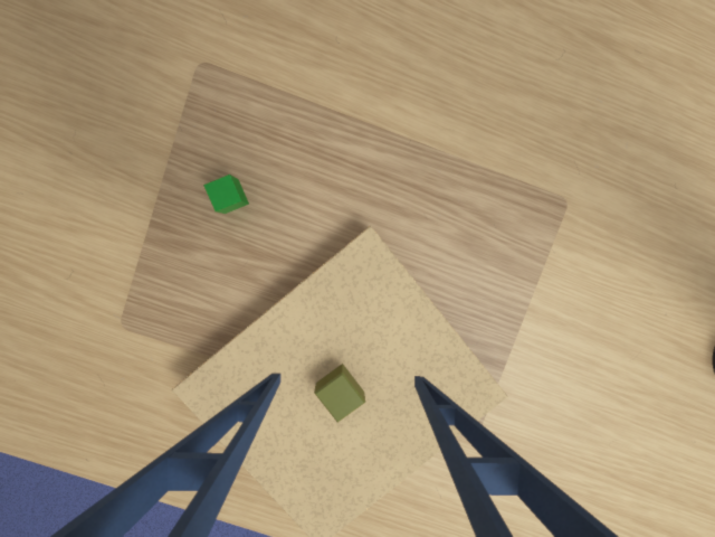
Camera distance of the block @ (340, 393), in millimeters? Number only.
238
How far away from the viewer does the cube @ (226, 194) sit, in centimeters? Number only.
24.3
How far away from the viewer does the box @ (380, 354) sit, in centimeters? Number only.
25.7
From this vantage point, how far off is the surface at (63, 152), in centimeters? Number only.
25.8
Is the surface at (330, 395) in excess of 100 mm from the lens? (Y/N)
Y
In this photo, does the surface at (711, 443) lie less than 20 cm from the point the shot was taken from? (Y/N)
N
